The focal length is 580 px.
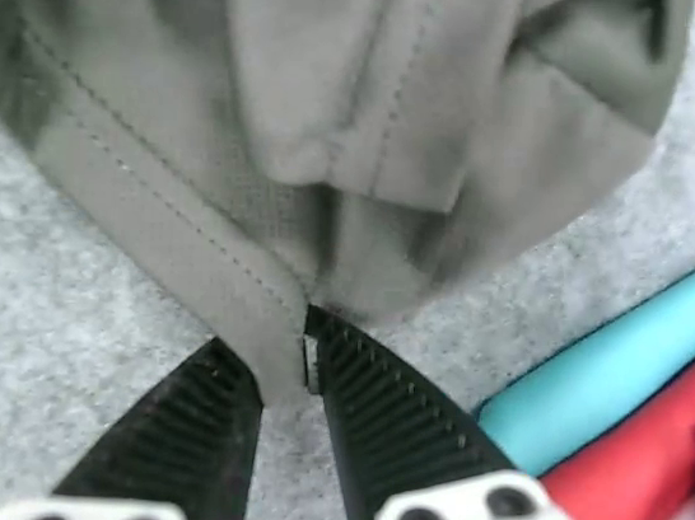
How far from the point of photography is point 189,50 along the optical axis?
102 mm

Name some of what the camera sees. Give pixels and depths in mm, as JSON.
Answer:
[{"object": "teal shirt", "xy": [611, 376], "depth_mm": 152}]

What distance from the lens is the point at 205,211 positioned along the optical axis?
0.368ft

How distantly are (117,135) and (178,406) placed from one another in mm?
50

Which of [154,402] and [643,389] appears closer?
[154,402]

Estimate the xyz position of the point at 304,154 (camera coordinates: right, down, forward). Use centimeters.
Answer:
(-0.8, -1.9, 10.3)

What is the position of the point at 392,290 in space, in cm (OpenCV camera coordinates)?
(1.0, 0.7, 13.3)

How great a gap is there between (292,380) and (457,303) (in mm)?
50

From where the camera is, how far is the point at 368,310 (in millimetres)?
135

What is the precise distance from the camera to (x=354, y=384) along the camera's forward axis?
105 mm

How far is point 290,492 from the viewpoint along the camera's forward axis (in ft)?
0.505

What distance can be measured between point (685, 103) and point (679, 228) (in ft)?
0.112

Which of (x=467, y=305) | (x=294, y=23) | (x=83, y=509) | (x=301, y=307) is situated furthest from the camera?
(x=467, y=305)

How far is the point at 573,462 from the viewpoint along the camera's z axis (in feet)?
0.481

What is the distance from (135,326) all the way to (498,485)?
83mm

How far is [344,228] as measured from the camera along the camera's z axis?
121 mm

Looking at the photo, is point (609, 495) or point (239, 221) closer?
point (239, 221)

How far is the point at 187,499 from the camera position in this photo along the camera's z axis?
0.081m
